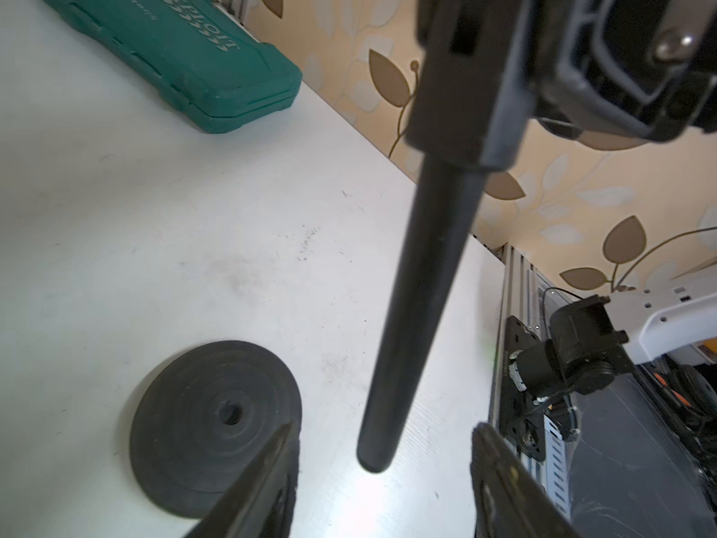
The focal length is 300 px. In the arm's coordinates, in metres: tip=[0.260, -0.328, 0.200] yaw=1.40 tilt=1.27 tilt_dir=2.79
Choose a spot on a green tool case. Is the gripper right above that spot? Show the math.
Green tool case: at (180, 56)
Spot straight below the gripper: (253, 510)
Error right in the picture ≈ -0.204 m
Error up in the picture ≈ 0.359 m
Picture right, in the arm's axes = (cos(yaw), sin(yaw)) = (cos(1.40), sin(1.40)) = (0.170, 0.985)
Picture up, in the arm's axes = (-sin(yaw), cos(yaw)) = (-0.985, 0.170)
Move = error right · picture right + error up · picture up = -0.204 · (0.170, 0.985) + 0.359 · (-0.985, 0.170) = (-0.388, -0.140) m
Goal = tip + move = (0.260, -0.328) + (-0.388, -0.140) = (-0.128, -0.468) m
Length of the move = √((-0.388)² + (-0.140)²) = 0.412 m
Lined up (within 0.02 m)? 0.412 ≥ 0.02, so no
